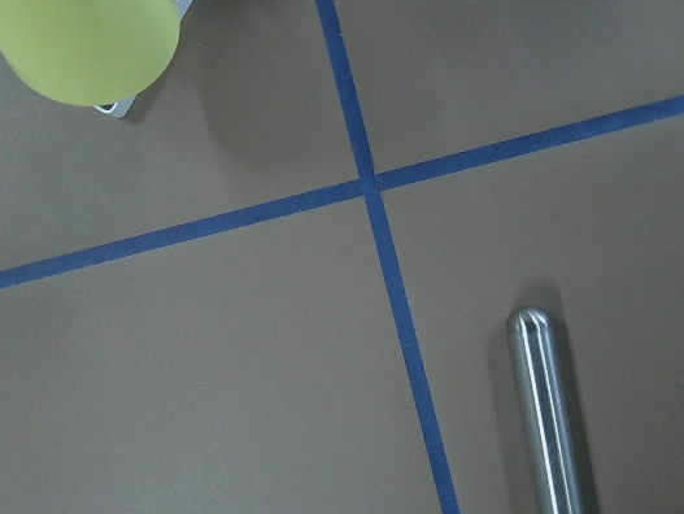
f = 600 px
distance from camera to the spot at pixel <204, 116> = 34 centimetres
camera depth of the spot at pixel <593, 439> = 33 centimetres
distance from the spot at pixel <204, 116> to the spot at pixel <593, 439> = 28 centimetres
range to the spot at pixel <351, 148> = 34 centimetres
the spot at pixel <322, 408> observed depth = 34 centimetres
the spot at pixel <440, 295> observed depth = 34 centimetres
